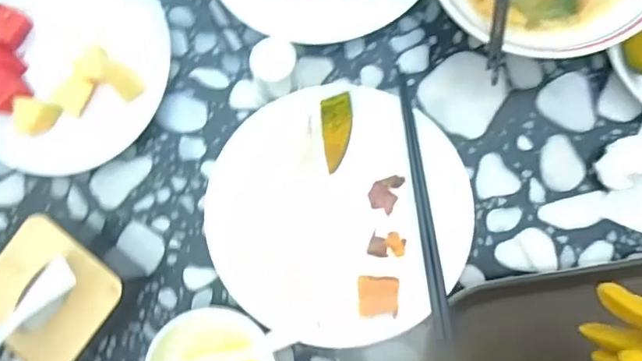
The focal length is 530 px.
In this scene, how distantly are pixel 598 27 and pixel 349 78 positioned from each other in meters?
0.193

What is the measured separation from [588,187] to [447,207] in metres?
0.124

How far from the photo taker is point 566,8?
1.595 ft

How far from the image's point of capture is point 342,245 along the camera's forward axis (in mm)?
497

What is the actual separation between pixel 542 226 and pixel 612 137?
0.095 m

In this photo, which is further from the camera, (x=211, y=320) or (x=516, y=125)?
(x=516, y=125)

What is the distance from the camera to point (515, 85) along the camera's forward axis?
52.0cm

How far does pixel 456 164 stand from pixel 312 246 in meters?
0.142

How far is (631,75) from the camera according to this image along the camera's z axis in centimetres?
50.5

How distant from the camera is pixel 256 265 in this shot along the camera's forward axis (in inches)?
18.81

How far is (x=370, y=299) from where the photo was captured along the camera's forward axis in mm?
485

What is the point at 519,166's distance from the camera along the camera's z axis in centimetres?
51.9

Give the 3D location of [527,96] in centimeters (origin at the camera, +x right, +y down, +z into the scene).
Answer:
(17.6, -7.4, 52.4)

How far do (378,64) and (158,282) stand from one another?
11.54 inches

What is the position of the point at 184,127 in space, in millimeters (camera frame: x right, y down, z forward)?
(-134, -52, 506)

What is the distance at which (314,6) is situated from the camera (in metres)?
0.514

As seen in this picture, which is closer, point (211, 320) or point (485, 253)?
point (211, 320)

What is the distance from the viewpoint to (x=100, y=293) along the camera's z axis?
16.27 inches

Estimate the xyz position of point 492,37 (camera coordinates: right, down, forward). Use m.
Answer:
(0.128, -0.110, 0.456)

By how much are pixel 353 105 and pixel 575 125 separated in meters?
0.191
